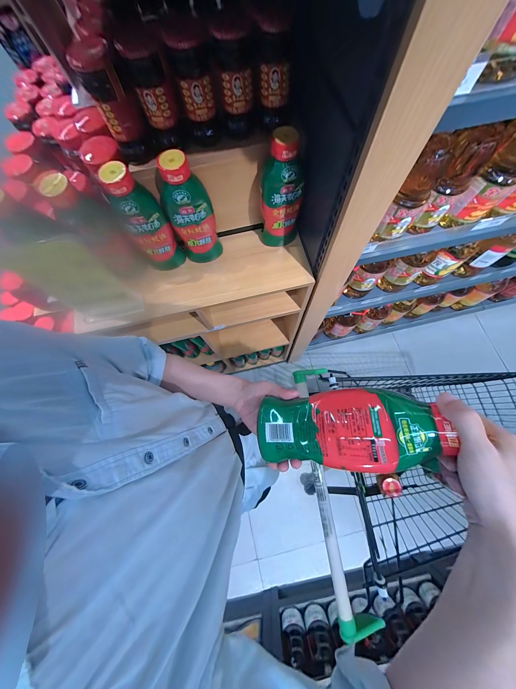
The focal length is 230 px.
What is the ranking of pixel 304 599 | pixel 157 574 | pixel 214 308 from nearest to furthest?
pixel 157 574 < pixel 214 308 < pixel 304 599

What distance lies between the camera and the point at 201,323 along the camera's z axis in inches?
28.32

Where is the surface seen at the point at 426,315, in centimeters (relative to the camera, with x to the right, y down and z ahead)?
(105.4, -18.2, 141.9)

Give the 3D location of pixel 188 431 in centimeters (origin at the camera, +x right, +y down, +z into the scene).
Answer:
(-10.3, 13.0, 33.8)

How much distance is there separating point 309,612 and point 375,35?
1.67 m

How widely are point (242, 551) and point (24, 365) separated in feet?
4.97

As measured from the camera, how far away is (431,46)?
0.684ft

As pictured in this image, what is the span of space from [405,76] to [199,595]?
1.742 ft

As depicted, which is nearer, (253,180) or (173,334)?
(253,180)

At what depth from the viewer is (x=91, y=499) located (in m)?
0.18

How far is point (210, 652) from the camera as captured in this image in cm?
18.7

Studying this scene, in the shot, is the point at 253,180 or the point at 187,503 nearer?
the point at 187,503

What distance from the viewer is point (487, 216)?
2.238 feet

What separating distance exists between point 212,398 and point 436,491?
3.134 feet

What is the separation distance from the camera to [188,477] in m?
0.28

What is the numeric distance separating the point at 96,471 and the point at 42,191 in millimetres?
468

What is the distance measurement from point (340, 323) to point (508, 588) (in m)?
1.12

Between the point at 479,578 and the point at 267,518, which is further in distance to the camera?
the point at 267,518

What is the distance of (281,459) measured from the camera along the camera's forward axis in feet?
1.06

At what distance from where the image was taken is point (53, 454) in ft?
0.59

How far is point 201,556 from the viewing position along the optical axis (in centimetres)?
23.0

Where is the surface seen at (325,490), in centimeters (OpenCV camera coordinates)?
(14.8, 32.1, 50.0)

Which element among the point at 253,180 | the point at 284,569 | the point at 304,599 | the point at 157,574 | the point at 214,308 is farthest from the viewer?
the point at 284,569
